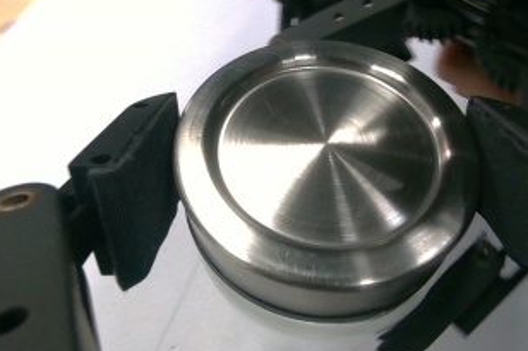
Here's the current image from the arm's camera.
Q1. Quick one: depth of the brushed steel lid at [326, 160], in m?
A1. about 0.087 m

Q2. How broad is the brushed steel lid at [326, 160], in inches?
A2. about 2.7 in

